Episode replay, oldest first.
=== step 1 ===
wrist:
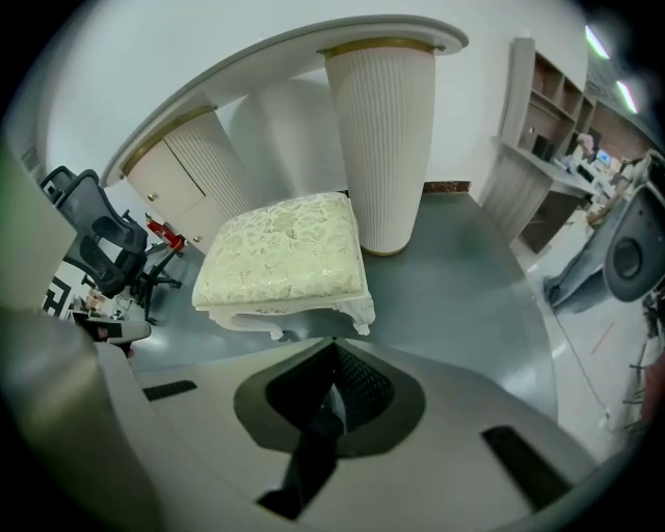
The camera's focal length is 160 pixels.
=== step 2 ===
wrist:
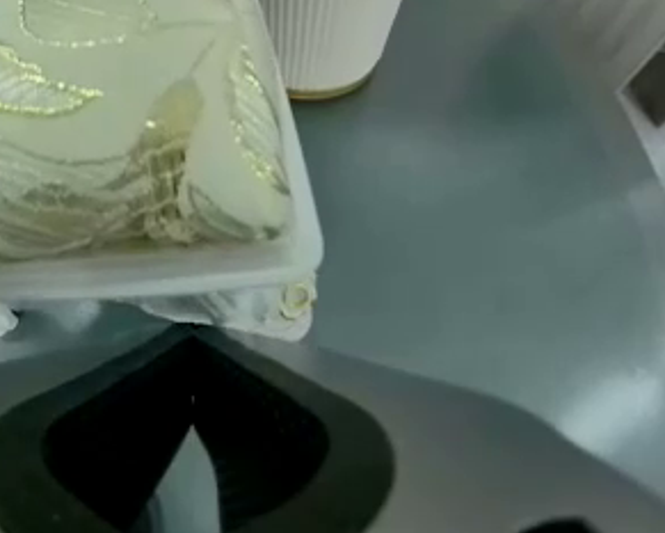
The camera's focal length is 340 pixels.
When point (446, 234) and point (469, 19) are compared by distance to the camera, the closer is point (446, 234).
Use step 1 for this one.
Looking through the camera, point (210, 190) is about 393 mm away.
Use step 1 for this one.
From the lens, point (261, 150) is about 666 mm away.
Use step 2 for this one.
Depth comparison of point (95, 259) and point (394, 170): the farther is point (394, 170).
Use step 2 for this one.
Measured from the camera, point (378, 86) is 535 mm away.
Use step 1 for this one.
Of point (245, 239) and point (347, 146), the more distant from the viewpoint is point (347, 146).
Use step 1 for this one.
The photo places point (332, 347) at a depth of 98 mm.
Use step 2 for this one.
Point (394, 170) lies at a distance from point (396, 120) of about 89 mm.
